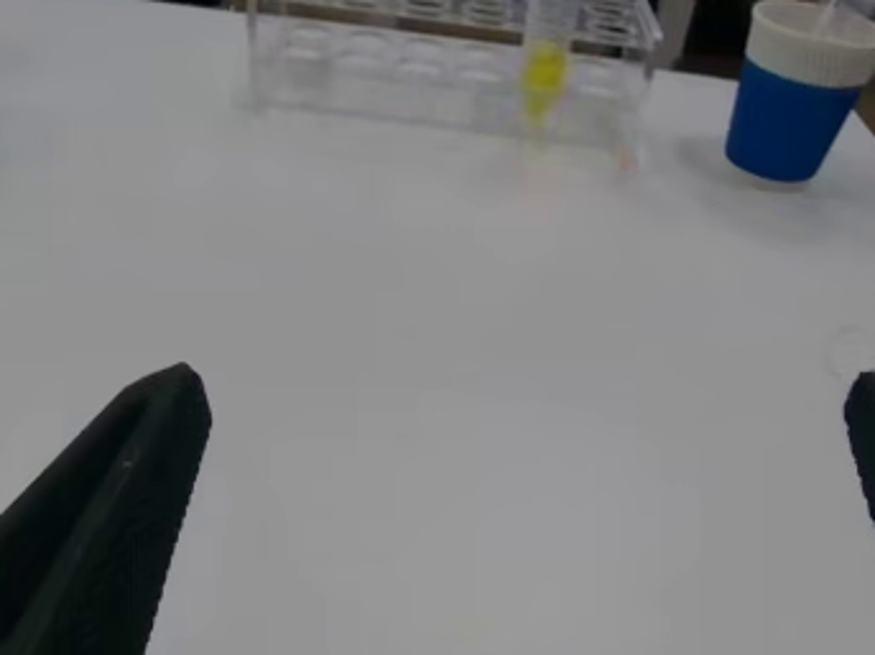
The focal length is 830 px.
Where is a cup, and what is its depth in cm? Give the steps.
Pixel: (815, 52)
Endpoints: (741, 81), (853, 104)
Apparent span = sqrt((853 - 741)**2 + (104 - 81)**2) = 114 px
Real span ~ 6.3 cm
Distance from the camera = focal length * real span / apparent span = 830 * 6.3 / 114 = 45.9 cm
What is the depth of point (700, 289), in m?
0.418
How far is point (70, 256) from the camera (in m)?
0.378
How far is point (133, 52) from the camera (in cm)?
54.8
